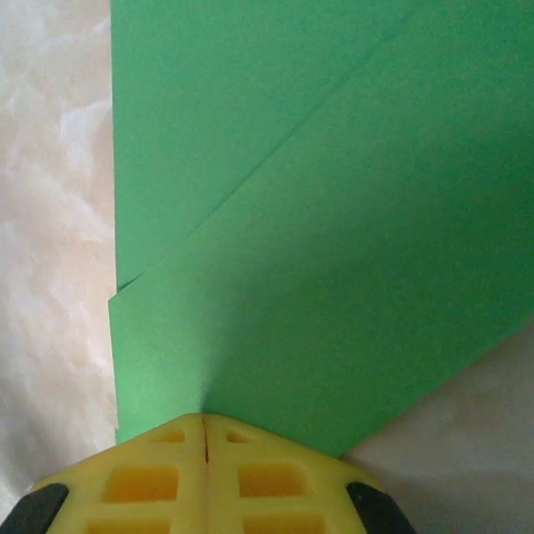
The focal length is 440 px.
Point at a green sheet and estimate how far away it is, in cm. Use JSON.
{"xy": [389, 244], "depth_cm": 5.6}
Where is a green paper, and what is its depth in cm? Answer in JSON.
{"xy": [217, 80], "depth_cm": 6.5}
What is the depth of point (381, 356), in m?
0.06
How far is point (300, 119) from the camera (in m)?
0.06
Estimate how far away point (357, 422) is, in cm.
6.7
